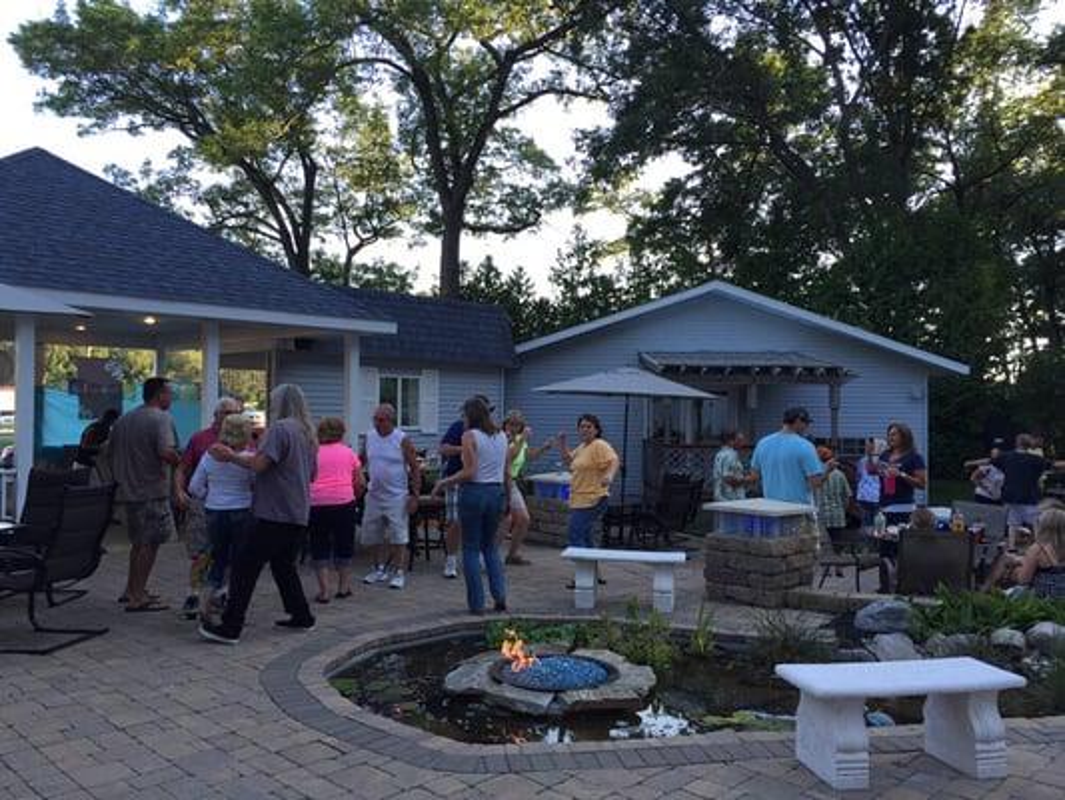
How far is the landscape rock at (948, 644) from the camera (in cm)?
570.3
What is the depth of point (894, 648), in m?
5.840
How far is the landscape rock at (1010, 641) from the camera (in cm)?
586.5
